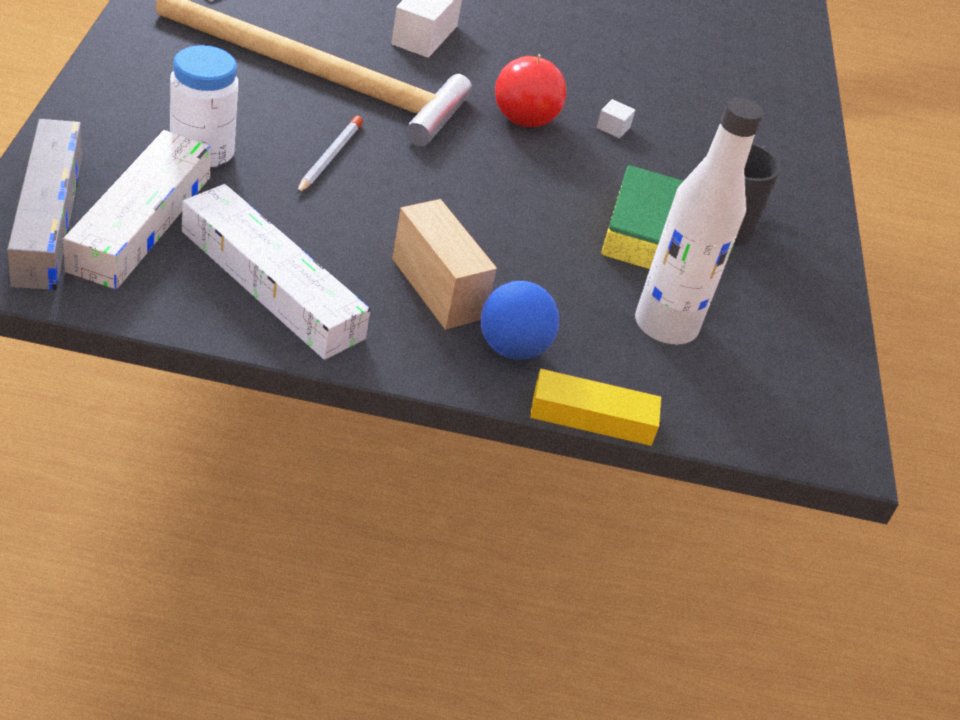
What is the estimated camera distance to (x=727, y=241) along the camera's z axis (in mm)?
1124

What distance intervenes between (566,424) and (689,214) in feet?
0.663

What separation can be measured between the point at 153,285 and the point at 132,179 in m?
0.106

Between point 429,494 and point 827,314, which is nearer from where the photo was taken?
point 827,314

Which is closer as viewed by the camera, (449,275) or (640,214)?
(449,275)

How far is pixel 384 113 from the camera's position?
1.382 meters

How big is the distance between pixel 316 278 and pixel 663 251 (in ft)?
0.976

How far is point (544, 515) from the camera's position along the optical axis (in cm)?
185.4

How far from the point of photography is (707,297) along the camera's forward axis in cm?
116.8

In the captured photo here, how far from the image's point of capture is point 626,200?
1281mm

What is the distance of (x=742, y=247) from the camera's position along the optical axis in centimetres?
132.2

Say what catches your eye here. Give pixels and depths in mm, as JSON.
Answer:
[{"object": "box", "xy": [275, 271], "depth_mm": 1120}]

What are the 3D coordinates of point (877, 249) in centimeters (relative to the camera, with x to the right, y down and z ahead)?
(73.2, -20.3, 245.9)

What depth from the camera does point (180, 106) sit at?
47.83 inches

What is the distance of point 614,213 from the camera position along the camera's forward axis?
1263 mm

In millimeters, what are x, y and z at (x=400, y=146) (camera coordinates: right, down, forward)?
(-80, -215, 1345)

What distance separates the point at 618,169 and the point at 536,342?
0.343 metres

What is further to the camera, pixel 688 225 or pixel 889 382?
pixel 889 382
